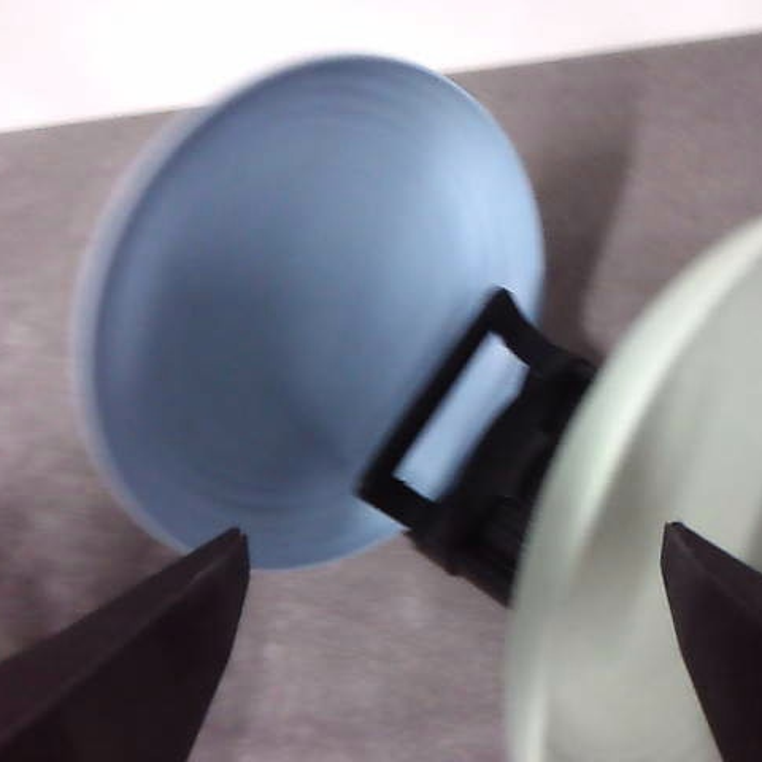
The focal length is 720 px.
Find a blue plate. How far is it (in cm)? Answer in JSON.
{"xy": [291, 261], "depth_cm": 27.7}
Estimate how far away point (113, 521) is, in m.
0.42
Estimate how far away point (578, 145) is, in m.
0.42
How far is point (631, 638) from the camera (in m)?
0.20
